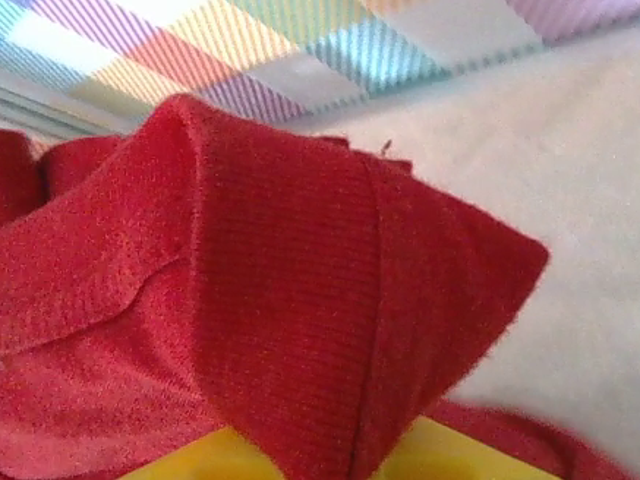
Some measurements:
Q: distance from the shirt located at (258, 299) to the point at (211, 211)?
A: Around 11 mm, point to point.
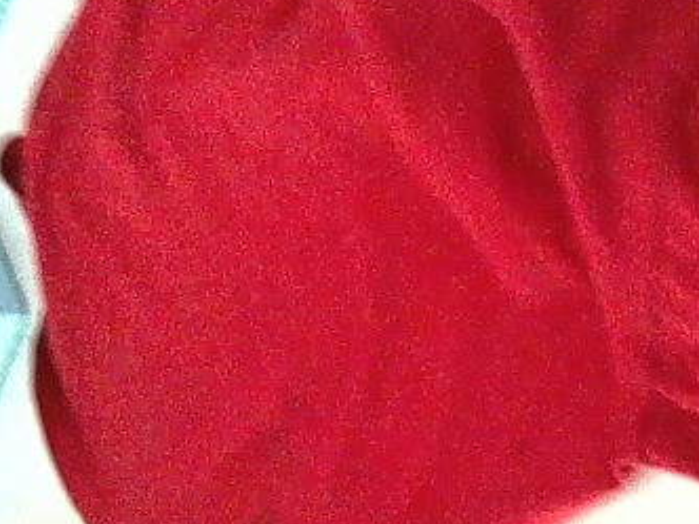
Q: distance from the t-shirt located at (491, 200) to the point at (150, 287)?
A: Around 269 mm, point to point.
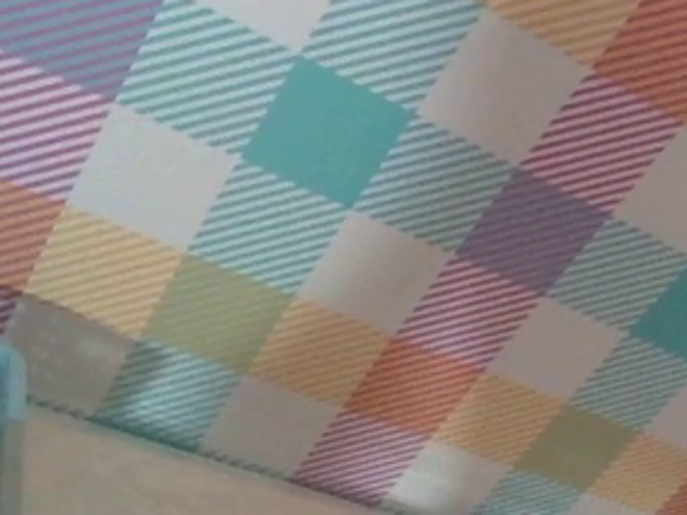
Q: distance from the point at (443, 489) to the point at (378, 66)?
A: Around 421 mm, point to point.
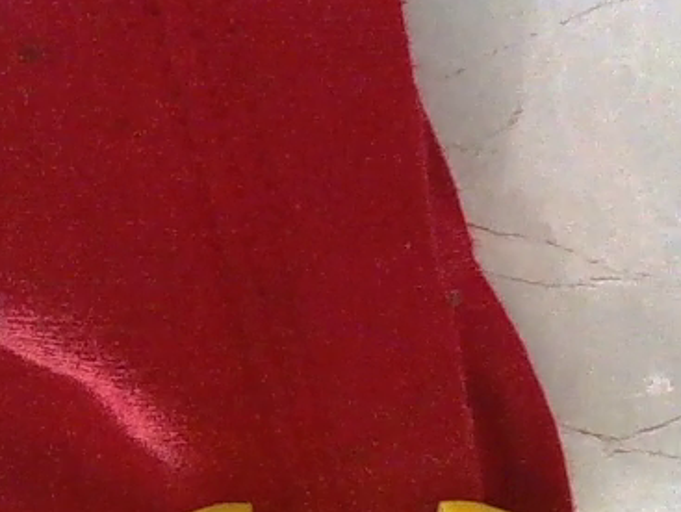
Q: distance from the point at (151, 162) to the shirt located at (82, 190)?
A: Around 9 mm, point to point.
